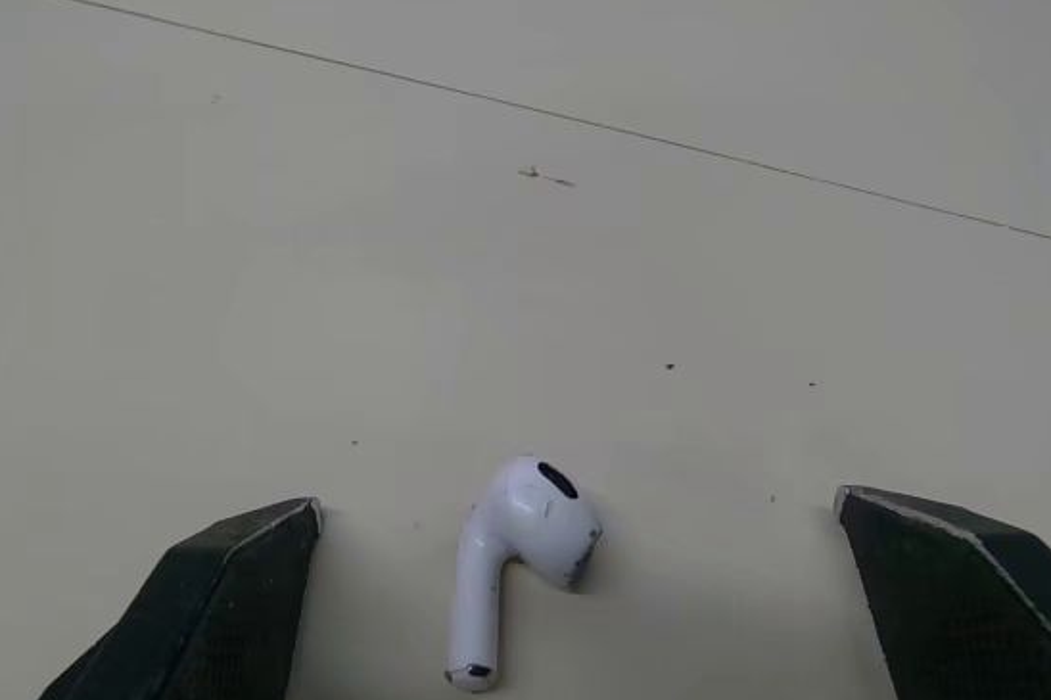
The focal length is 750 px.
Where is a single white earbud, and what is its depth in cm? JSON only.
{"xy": [524, 511], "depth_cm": 10.5}
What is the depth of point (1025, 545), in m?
0.073
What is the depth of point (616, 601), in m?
0.106
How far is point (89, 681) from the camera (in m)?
0.061
